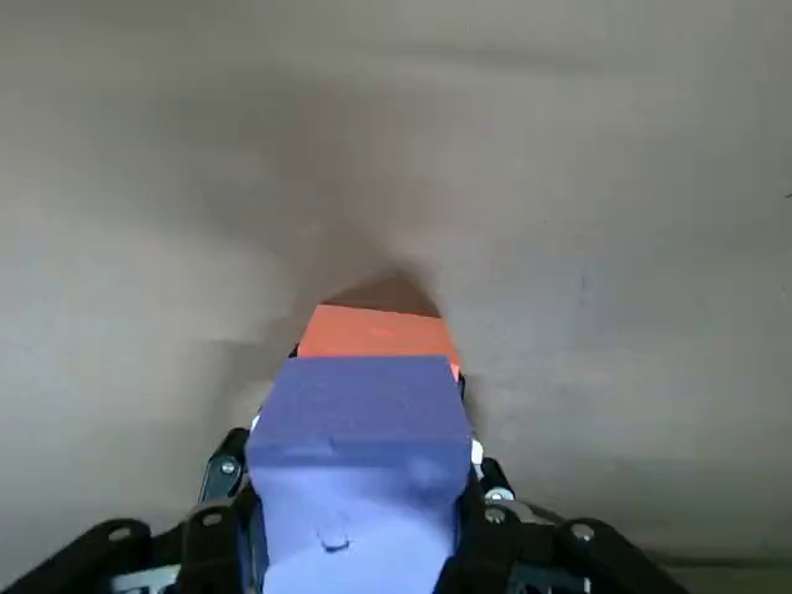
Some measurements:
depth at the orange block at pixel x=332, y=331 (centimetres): 21
